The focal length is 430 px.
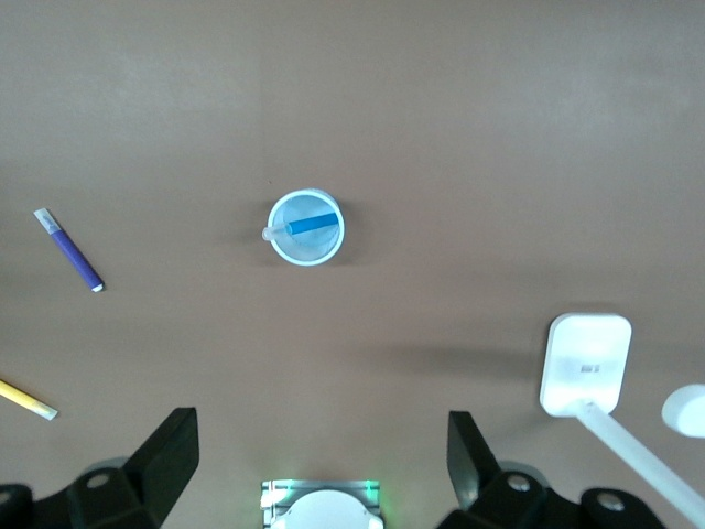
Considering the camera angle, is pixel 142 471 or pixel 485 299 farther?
pixel 485 299

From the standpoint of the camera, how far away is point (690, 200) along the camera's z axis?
0.60m

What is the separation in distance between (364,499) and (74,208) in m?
0.64

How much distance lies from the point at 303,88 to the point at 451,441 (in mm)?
518

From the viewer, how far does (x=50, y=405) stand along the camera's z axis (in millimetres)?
664

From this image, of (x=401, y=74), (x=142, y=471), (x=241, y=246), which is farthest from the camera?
(x=241, y=246)

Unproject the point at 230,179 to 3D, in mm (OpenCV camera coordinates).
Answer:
(-171, -120, 584)

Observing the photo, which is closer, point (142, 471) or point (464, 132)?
point (142, 471)

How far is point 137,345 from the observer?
64.2cm

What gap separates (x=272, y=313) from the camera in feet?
2.08

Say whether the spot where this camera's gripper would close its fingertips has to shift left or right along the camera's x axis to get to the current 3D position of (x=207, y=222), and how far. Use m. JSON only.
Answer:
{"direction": "left", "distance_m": 0.196}

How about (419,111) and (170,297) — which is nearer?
(419,111)

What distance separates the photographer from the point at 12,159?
571 mm

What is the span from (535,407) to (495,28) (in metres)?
0.56

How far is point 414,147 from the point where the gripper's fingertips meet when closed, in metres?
0.48

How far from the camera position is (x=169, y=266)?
2.009ft

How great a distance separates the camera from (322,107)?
564 mm

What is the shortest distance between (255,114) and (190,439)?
0.50m

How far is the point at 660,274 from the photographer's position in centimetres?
63.2

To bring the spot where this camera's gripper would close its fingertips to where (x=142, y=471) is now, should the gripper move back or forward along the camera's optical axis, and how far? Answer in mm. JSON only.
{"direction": "back", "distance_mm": 51}

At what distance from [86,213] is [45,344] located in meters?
0.22

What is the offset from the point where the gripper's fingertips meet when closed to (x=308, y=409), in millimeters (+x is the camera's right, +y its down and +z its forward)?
(-62, 167, 512)

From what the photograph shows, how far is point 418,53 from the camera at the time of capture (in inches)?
21.62

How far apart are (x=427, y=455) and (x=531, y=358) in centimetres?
23.2

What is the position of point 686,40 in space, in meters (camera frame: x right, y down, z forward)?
(0.432, -0.295, 0.552)

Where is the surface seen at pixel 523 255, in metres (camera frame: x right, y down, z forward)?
(0.246, -0.016, 0.620)

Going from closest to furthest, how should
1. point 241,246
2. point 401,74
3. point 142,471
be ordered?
point 142,471 → point 401,74 → point 241,246
